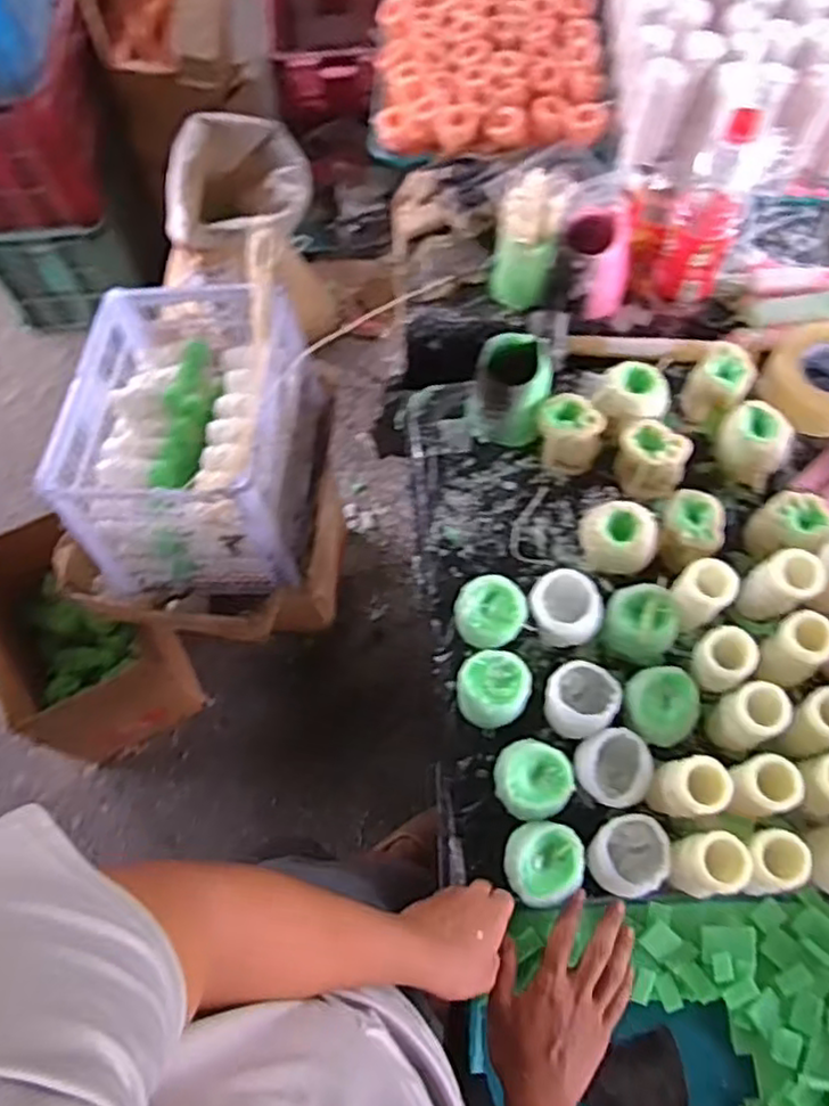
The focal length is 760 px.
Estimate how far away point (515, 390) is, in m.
0.86
